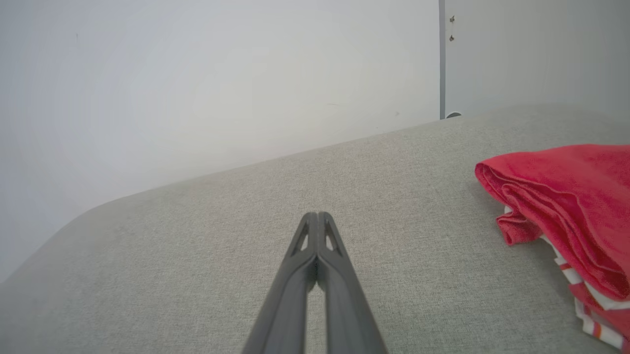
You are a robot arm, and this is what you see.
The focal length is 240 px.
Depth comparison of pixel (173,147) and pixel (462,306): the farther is pixel (173,147).
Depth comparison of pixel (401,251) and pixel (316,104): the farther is pixel (316,104).
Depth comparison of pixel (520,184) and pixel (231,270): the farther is pixel (231,270).
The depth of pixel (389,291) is 19 cm.
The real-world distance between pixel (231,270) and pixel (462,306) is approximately 21 cm.
